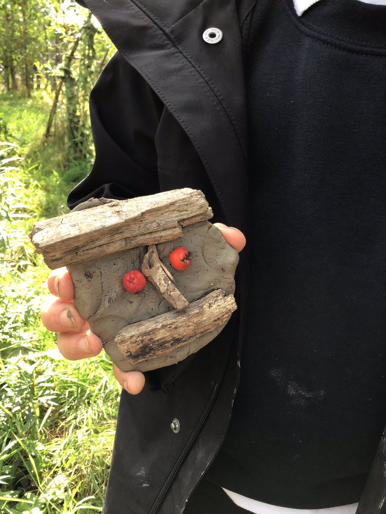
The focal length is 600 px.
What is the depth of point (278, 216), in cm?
34.1
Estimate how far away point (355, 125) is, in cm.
32.2
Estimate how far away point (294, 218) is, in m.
0.335
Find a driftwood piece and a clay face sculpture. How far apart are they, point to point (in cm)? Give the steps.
Driftwood piece: pixel (118, 226), depth ≈ 29.7 cm
Clay face sculpture: pixel (165, 288), depth ≈ 30.4 cm
Offset in the image plane ≈ 3.8 cm
Depth offset = 30.4 - 29.7 = 0.7 cm
Straight-line distance = sqrt(offset in the image plane^2 + depth offset^2) = sqrt(3.8^2 + 0.7^2) = 3.9 cm
